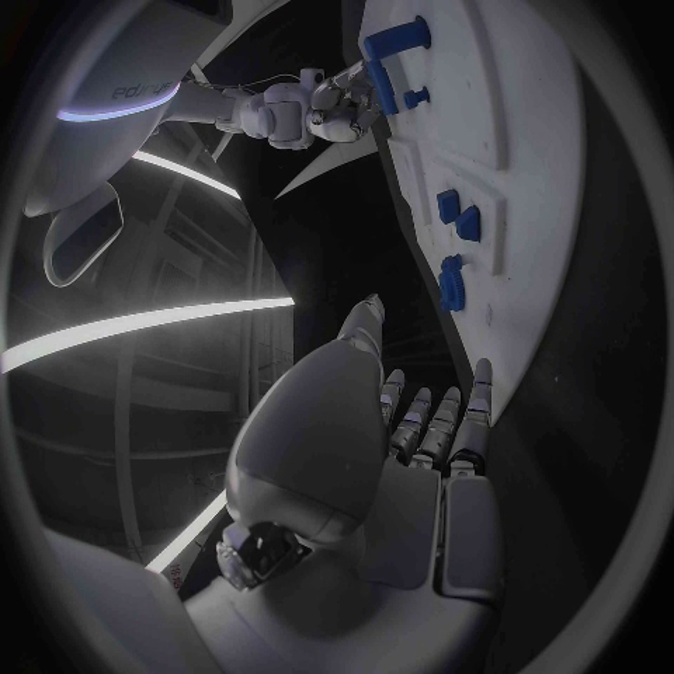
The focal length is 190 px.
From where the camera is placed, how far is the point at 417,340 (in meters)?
1.24

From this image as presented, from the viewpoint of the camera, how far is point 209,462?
6.583ft

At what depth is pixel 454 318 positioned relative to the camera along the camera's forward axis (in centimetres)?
27.1

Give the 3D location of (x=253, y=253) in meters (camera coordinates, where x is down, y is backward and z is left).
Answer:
(-1.233, -3.067, 1.547)

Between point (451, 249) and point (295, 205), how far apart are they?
58.14 inches

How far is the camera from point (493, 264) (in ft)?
0.34

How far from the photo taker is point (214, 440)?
2.03 m

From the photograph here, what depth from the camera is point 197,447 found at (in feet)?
5.91

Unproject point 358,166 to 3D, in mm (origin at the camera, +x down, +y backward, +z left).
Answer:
(-1003, -1158, -135)

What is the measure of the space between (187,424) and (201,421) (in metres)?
0.20

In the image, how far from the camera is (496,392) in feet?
0.52

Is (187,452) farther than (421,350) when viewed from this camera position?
Yes

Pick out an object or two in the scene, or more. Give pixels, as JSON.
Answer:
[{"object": "board", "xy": [520, 141]}]

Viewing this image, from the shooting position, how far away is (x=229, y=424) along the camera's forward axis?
227.1cm

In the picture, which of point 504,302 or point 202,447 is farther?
point 202,447

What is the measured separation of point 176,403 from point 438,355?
229.8cm

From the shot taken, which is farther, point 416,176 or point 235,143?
point 235,143
